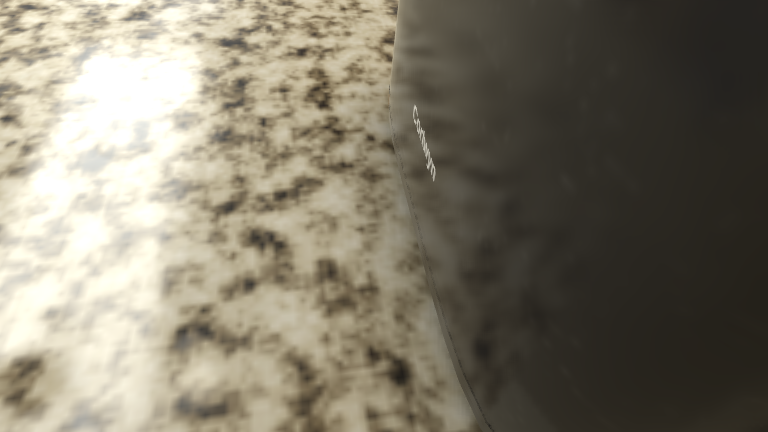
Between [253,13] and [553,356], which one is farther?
[253,13]

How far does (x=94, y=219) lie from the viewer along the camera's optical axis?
0.757 feet

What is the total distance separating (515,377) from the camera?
5.37 inches

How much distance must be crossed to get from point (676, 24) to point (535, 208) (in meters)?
0.049

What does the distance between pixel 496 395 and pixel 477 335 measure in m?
0.019

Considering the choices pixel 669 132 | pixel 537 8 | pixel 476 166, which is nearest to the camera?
pixel 669 132

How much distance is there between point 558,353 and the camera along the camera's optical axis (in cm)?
11.5

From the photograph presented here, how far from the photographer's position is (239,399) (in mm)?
179

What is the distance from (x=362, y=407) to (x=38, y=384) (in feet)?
0.401

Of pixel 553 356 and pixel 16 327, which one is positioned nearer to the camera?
pixel 553 356

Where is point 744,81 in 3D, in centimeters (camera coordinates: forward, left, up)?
(6.3, -4.8, 1.8)

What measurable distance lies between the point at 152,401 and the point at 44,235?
10.6 centimetres

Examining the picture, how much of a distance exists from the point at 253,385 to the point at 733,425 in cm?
15.1

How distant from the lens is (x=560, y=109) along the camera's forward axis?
0.319 ft

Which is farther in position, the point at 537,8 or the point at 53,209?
the point at 53,209

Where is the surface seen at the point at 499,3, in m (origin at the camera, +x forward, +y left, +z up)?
(0.119, -0.029, 0.054)

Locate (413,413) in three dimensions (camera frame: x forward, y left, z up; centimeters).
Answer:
(18.0, -1.1, -7.5)

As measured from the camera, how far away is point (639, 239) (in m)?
0.084

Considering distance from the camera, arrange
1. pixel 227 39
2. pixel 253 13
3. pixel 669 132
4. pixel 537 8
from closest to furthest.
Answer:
pixel 669 132 → pixel 537 8 → pixel 227 39 → pixel 253 13

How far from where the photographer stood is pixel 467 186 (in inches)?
5.92

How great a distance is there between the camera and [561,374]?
11.7 centimetres

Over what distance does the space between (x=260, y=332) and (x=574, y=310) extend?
13.5cm

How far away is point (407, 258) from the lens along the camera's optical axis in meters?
0.228
